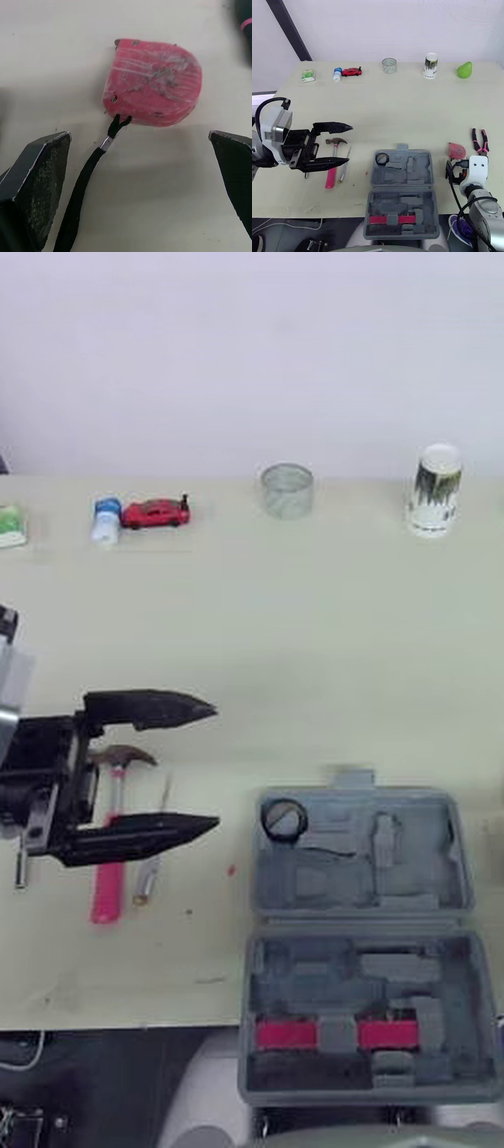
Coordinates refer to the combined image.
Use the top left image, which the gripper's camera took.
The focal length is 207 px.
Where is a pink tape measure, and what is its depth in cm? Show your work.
Pixel: (154, 83)
Opposite edges: (108, 77), (200, 90)
Size in pixels = √((200 - 108)² + (90 - 77)²) = 93 px
Physical size ≈ 5.4 cm
Distance from the camera = focal length × physical size / size in pixels = 207 × 5.4 / 93 = 12.0 cm
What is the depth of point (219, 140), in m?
0.092
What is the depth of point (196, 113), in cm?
12.8
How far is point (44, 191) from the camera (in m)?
0.069
